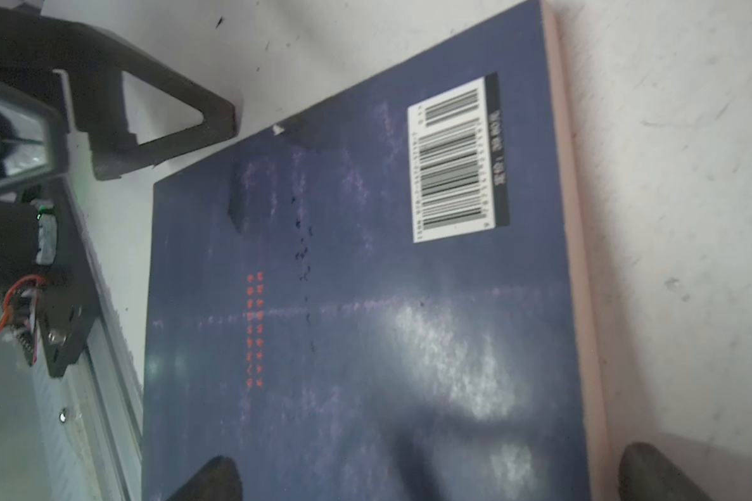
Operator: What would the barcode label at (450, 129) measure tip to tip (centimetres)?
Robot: 3.8 cm
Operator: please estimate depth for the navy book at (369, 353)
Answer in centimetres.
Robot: 12.5 cm
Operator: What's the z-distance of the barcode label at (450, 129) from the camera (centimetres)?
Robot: 11.7 cm
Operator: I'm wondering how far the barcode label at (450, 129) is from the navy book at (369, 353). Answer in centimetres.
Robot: 6.4 cm
